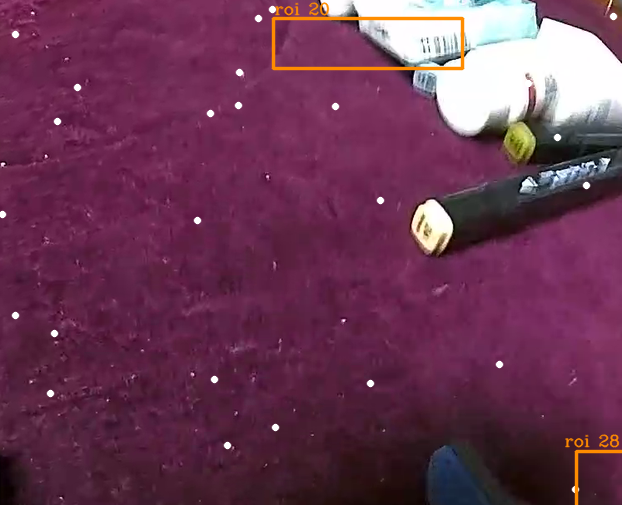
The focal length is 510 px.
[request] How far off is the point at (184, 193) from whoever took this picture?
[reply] 15.0 cm
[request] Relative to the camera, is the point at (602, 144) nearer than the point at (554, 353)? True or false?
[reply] false
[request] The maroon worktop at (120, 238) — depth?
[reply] 13.6 cm
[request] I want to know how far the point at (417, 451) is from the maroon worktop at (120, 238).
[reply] 9.7 cm
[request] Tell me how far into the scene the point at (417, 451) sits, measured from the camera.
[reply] 11.3 cm
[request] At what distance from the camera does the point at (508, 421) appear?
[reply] 12.2 cm
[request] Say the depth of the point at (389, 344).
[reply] 13.0 cm
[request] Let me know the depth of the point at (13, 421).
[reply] 9.9 cm
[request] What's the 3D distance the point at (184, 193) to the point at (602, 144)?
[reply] 17.8 cm
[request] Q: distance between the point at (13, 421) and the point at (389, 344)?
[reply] 9.5 cm
